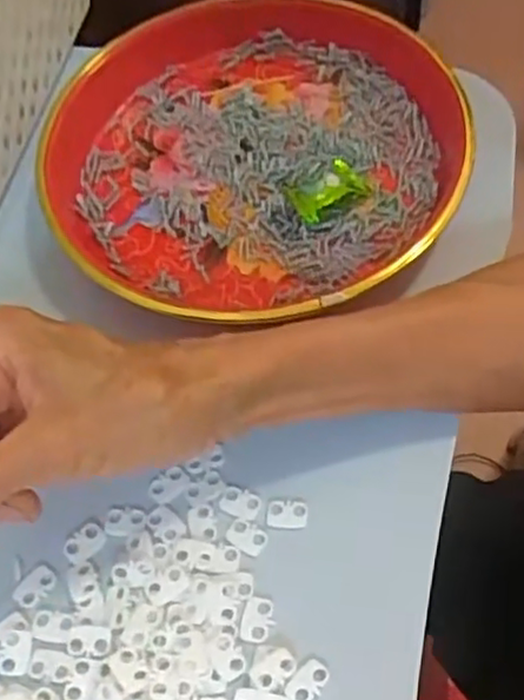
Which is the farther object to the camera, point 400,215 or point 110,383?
point 400,215

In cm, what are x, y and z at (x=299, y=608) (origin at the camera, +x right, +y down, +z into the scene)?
(1.6, 10.9, 29.4)

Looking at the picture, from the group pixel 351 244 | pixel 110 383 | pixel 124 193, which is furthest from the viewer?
pixel 124 193

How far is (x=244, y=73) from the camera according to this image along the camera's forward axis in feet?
1.541

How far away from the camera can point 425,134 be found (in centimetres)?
42.0

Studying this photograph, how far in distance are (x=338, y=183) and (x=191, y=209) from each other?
8.1 centimetres

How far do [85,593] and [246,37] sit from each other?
340 mm

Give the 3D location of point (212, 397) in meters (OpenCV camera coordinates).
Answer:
(-0.018, 0.019, 0.273)

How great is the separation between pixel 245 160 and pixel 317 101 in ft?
0.200

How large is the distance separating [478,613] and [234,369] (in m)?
0.310

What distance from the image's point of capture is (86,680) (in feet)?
0.929

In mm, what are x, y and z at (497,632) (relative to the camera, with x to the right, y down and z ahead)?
(162, 194, 474)

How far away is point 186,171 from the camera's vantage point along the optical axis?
0.430m

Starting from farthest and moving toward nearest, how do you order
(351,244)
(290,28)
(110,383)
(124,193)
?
1. (290,28)
2. (124,193)
3. (351,244)
4. (110,383)

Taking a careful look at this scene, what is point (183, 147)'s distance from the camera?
440 millimetres

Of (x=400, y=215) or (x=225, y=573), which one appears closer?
(x=225, y=573)

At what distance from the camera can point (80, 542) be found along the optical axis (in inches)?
12.53

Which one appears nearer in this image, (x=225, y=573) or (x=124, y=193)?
(x=225, y=573)

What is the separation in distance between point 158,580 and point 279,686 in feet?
0.222

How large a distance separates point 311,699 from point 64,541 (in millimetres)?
128

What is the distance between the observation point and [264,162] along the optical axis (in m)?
0.421

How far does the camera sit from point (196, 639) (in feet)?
0.933

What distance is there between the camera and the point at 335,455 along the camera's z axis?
0.327m
